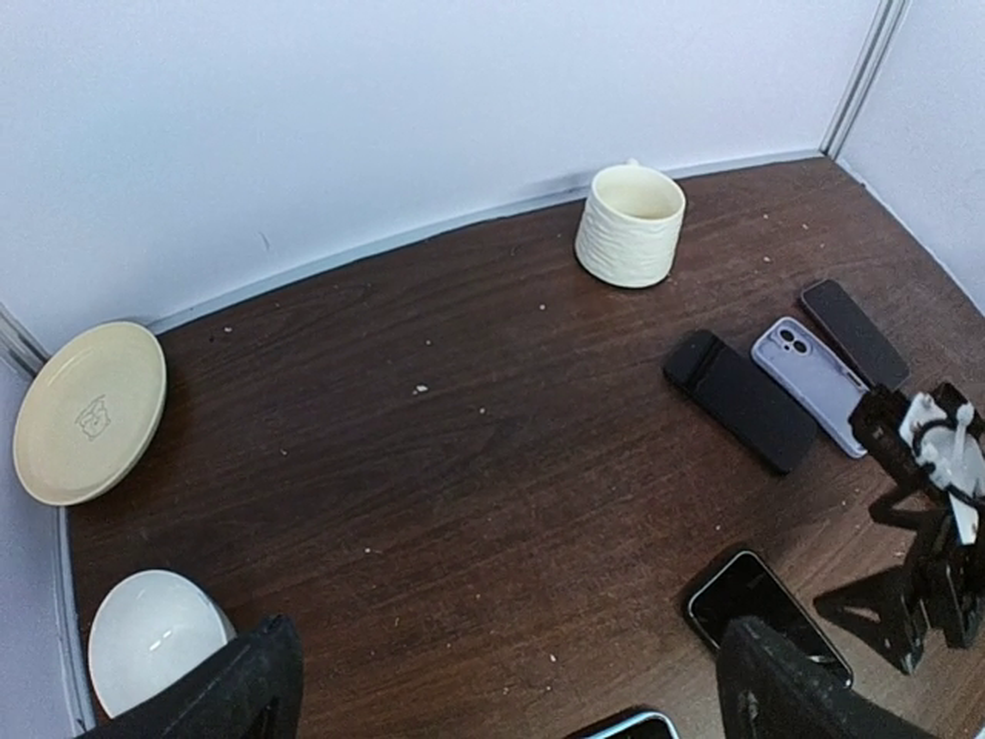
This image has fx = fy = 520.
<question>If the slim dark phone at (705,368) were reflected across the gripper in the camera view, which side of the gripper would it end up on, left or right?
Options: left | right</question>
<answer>left</answer>
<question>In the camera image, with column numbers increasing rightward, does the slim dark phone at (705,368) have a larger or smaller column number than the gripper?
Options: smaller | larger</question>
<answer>larger</answer>
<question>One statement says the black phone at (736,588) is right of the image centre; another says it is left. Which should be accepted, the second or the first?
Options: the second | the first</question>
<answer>the first</answer>
